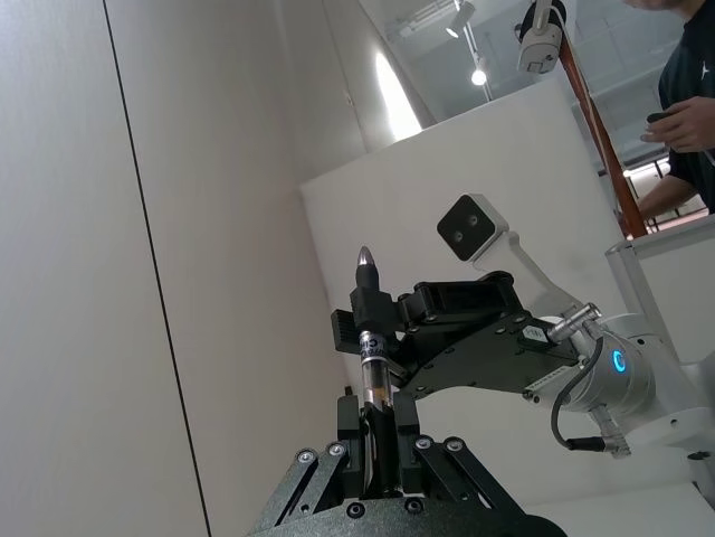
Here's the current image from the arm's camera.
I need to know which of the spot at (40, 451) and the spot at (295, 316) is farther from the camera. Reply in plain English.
Probably the spot at (295, 316).
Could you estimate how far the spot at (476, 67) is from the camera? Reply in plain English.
I'd estimate 318.2 cm.
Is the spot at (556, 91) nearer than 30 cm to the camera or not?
No.
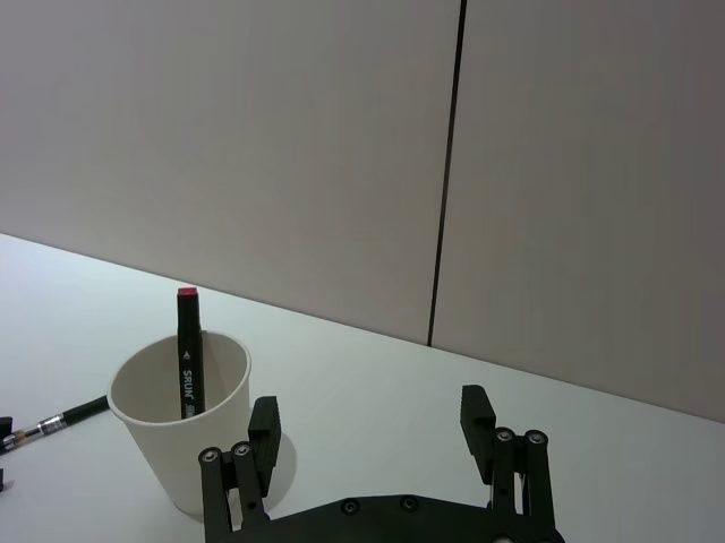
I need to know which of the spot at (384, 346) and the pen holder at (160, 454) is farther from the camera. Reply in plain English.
Probably the spot at (384, 346).
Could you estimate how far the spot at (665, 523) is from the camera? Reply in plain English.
I'd estimate 32.5 cm.
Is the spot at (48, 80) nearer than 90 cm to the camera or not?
Yes.
